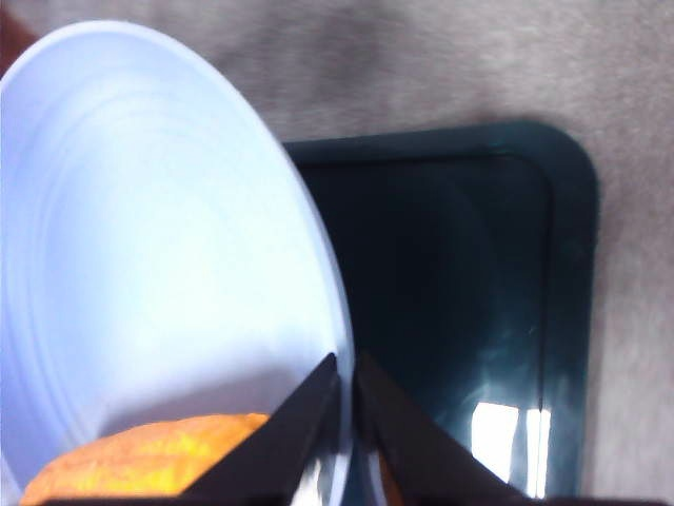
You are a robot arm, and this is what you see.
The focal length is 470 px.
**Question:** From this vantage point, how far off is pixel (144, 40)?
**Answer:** It's 13.1 cm away.

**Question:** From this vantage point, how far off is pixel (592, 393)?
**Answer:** It's 14.8 cm away.

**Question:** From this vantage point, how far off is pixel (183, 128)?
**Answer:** It's 14.3 cm away.

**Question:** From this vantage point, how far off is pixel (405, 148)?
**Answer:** It's 17.6 cm away.

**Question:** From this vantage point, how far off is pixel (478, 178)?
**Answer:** It's 16.4 cm away.

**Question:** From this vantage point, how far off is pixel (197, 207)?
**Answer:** It's 15.0 cm away.

